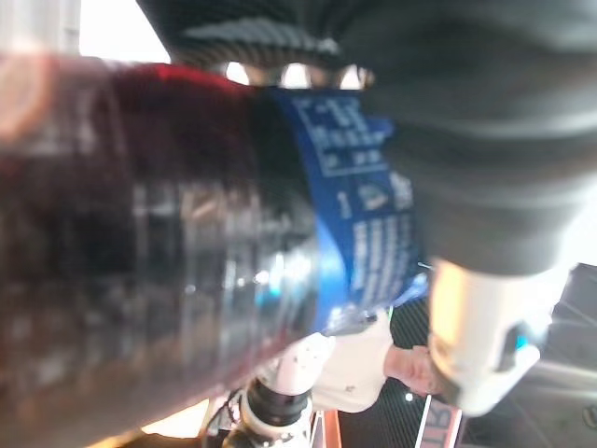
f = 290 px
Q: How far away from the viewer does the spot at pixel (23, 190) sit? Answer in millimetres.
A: 46 millimetres
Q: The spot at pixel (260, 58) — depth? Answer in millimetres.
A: 76 millimetres
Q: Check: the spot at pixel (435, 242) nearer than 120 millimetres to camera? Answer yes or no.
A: Yes
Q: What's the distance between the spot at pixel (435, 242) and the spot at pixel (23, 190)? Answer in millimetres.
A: 75 millimetres
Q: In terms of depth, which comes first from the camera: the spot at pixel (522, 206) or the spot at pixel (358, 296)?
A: The spot at pixel (522, 206)
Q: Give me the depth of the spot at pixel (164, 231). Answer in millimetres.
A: 53 millimetres
